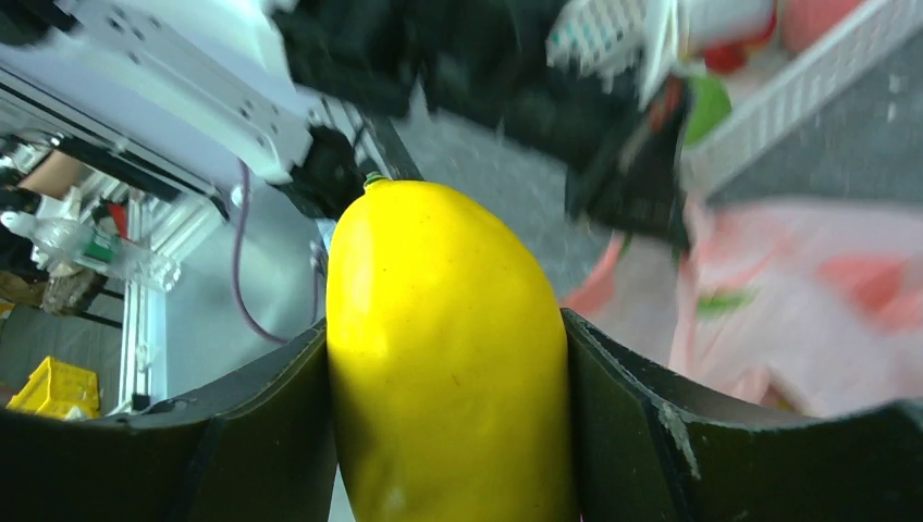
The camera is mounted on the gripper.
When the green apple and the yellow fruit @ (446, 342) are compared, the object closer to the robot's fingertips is the yellow fruit.
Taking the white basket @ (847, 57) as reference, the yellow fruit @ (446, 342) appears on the left side in the photo.
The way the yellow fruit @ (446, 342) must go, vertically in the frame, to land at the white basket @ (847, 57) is up.
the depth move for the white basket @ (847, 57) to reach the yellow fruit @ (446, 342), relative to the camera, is closer
